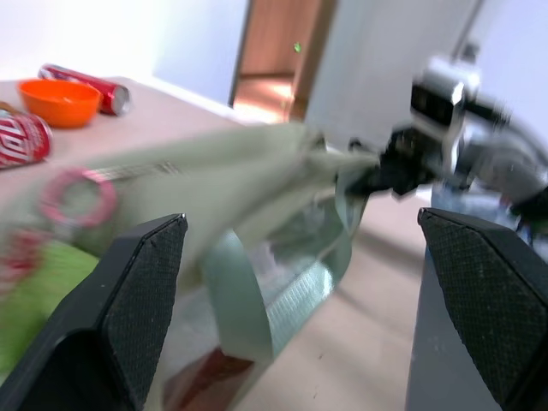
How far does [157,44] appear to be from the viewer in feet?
2.884

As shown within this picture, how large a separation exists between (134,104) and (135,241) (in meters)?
0.693

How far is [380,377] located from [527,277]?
243 millimetres

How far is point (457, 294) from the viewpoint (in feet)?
0.267

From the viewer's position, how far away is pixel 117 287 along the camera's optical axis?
0.062m

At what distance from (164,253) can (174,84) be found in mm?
1018

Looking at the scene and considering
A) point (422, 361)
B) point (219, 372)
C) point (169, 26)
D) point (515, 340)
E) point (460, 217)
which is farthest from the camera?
point (169, 26)

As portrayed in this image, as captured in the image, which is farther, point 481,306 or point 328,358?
point 328,358

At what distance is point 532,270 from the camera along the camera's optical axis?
63mm

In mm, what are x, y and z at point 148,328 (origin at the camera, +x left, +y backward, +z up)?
(28, -73, -27)

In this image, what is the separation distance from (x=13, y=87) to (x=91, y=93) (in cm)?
17.6

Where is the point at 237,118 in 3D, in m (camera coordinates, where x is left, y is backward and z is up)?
(0.091, -0.793, 0.207)

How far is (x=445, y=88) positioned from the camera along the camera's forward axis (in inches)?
10.34

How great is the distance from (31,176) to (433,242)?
426 mm

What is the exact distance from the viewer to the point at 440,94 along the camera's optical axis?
264 millimetres

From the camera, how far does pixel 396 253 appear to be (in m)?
0.442

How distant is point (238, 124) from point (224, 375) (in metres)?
0.611

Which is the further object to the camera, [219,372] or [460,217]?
[219,372]

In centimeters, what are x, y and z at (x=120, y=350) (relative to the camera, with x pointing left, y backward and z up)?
(2.8, -6.0, -2.6)

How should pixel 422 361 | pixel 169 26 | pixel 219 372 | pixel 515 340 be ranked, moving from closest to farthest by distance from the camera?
pixel 515 340 → pixel 219 372 → pixel 422 361 → pixel 169 26

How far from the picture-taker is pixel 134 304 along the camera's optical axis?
0.218 feet

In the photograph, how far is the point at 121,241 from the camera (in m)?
0.078

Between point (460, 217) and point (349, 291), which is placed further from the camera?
point (349, 291)
